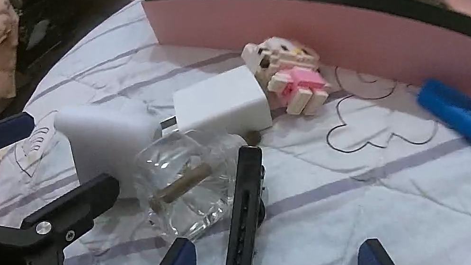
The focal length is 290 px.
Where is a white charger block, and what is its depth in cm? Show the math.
Position in the image: (229, 102)
Opposite edges: (177, 122), (264, 93)
Apparent size = √((264 - 177)² + (122 - 93)²) = 92 px
True size ≈ 4.9 cm
Distance from the camera = focal length × true size / apparent size = 290 × 4.9 / 92 = 15.4 cm
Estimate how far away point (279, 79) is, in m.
0.148
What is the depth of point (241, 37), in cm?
19.5
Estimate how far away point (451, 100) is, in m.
0.145
